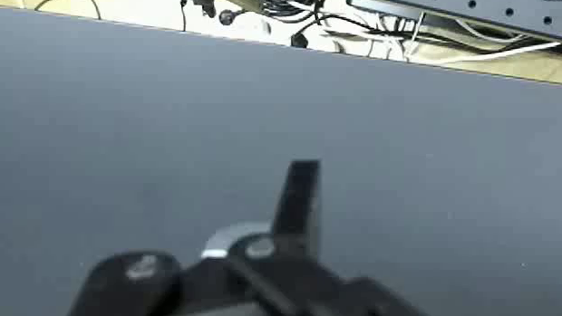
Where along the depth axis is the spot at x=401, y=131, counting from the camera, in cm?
55.5
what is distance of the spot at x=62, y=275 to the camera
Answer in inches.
27.1
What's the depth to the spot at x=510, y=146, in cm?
52.1
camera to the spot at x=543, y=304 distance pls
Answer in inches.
20.5
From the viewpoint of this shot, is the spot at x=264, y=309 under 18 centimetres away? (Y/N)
Y
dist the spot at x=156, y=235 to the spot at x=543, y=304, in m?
0.352
